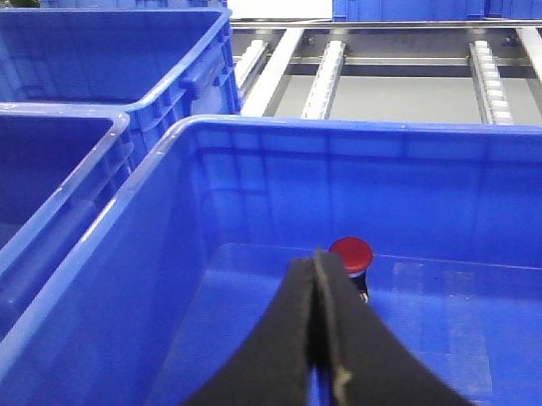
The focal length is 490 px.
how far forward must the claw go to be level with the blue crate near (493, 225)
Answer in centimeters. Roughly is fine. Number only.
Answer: 31
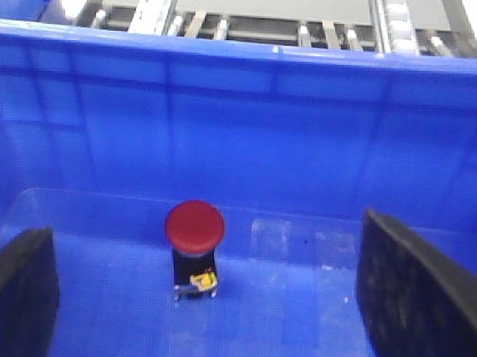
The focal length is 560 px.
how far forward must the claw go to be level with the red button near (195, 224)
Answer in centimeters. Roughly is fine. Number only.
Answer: 21
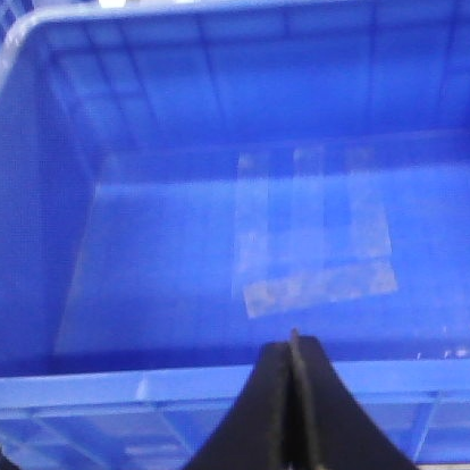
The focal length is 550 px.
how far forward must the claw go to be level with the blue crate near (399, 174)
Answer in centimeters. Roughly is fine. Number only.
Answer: 40
